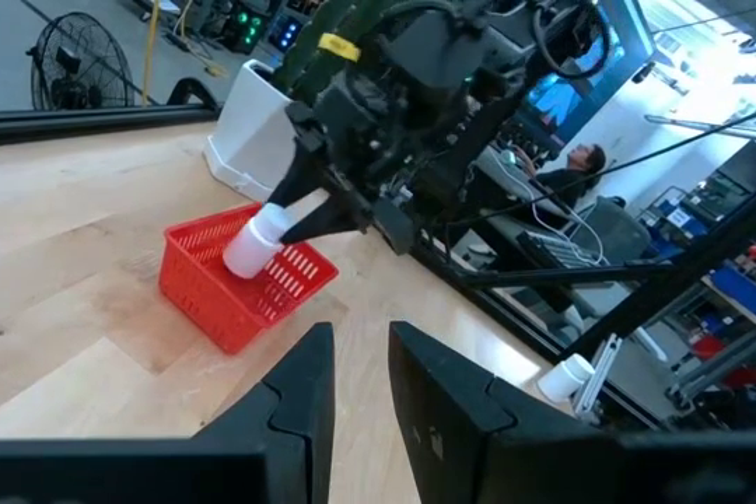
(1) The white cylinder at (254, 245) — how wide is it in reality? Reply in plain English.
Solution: The white cylinder at (254, 245): about 1.5 in.
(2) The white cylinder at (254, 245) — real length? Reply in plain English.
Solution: 3.1 in end to end.
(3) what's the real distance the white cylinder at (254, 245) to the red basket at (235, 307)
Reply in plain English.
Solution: Around 3.5 in, point to point.
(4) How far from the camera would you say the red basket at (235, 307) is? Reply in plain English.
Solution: 13.7 in, roughly.
